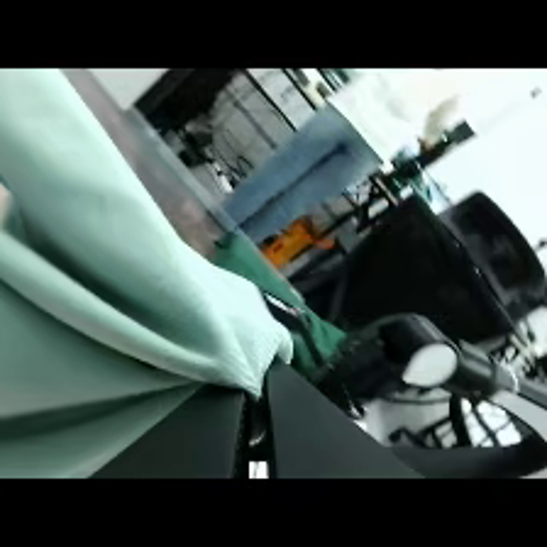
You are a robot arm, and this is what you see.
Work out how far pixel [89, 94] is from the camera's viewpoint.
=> Approximately 102.9 centimetres
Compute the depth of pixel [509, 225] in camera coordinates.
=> Approximately 157.8 centimetres
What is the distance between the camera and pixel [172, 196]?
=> Approximately 106.1 centimetres
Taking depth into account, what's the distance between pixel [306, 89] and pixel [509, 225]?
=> Approximately 123.2 centimetres
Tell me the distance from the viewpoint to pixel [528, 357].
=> Approximately 297.1 centimetres
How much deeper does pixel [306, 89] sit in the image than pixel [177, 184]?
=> Approximately 139.8 centimetres
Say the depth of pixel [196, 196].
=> Approximately 113.3 centimetres
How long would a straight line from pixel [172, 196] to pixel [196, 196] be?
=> Approximately 8.1 centimetres
